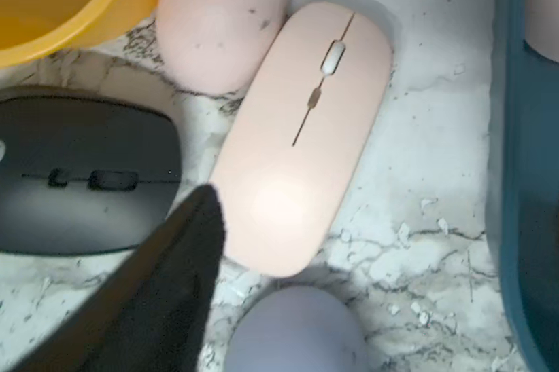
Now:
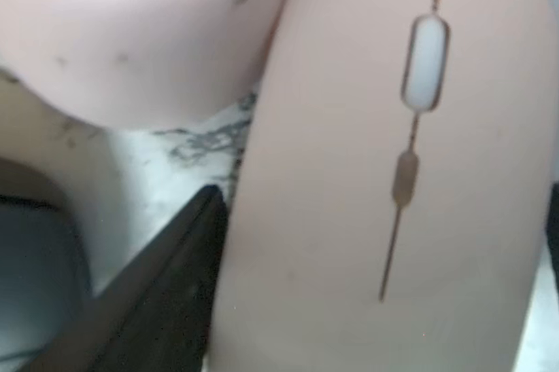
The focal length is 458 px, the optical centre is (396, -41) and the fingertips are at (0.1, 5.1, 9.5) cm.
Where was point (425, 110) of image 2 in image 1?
[328, 75]
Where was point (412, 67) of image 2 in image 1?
[326, 59]
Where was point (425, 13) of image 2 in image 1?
[337, 39]
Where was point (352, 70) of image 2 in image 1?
[300, 58]
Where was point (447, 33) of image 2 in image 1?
[344, 47]
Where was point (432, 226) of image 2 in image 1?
[322, 120]
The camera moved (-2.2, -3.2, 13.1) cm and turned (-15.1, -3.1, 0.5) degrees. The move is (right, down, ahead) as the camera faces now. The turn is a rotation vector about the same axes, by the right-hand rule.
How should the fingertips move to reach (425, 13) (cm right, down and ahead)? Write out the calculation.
In image 1: (337, 39)
Lens distortion: small, but non-square pixels can throw off triangulation
Depth by eye ≈ 8.0 cm
Right of the camera = (x - centre x) * depth / focal length = (425 - 396) * 8.0 / 458 = 0.5 cm
Down from the camera = (y - centre y) * depth / focal length = (13 - (-41)) * 8.0 / 458 = 0.9 cm
Offset = (right, down, depth) - fingertips = (0.5, 0.9, 8.0) - (0.1, 5.1, 9.5) = (0.4, -4.2, -1.5) cm
Between the fingers? no
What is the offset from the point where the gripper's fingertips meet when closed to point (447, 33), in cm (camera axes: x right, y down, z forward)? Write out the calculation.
In image 1: (344, 47)
Lens distortion: small, but non-square pixels can throw off triangulation
Depth by eye ≈ 8.0 cm
Right of the camera = (x - centre x) * depth / focal length = (447 - 396) * 8.0 / 458 = 0.9 cm
Down from the camera = (y - centre y) * depth / focal length = (33 - (-41)) * 8.0 / 458 = 1.3 cm
Offset = (right, down, depth) - fingertips = (0.9, 1.3, 8.0) - (0.1, 5.1, 9.5) = (0.8, -3.8, -1.5) cm
Between the fingers? no
